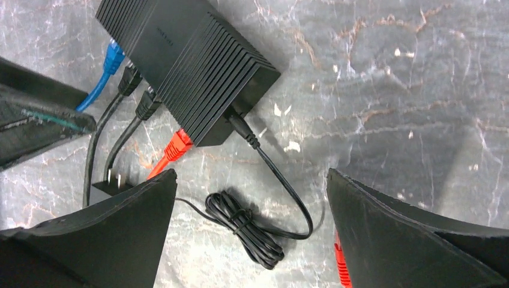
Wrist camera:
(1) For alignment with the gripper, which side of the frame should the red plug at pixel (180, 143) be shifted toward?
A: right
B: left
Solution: A
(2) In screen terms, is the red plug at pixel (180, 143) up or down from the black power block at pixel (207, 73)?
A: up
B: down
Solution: B
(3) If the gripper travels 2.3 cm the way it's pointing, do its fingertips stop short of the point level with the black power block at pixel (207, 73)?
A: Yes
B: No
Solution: A
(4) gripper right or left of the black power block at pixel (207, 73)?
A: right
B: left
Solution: A
